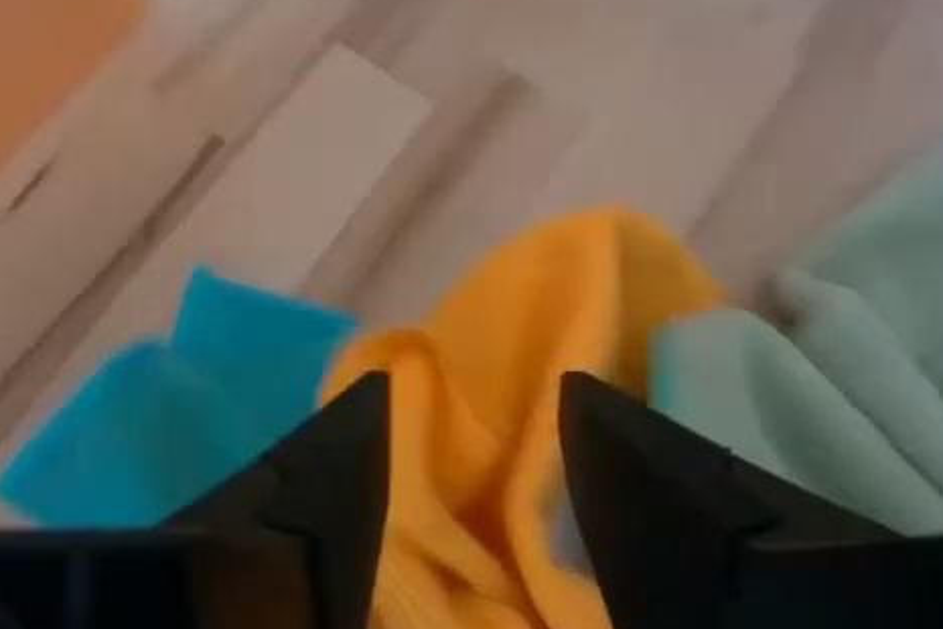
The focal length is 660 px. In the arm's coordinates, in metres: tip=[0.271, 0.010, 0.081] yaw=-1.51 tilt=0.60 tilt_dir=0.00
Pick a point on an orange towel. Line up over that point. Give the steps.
Orange towel: at (471, 429)
Where the gripper would land: (456, 426)
Error right in the image ≈ 0.004 m
Error up in the image ≈ 0.000 m
Image right, in the arm's axes = (cos(yaw), sin(yaw)) = (cos(-1.51), sin(-1.51)) = (0.061, -0.998)
Image up, in the arm's axes = (-sin(yaw), cos(yaw)) = (0.998, 0.061)
Move = error right · image right + error up · image up = 0.004 · (0.061, -0.998) + 0.000 · (0.998, 0.061) = (0.000, -0.004) m
Goal = tip + move = (0.271, 0.010) + (0.000, -0.004) = (0.271, 0.006) m
Length of the move = √(0.000² + (-0.004)²) = 0.004 m
Already lined up (within 0.02 m)? 0.004 < 0.02, so yes
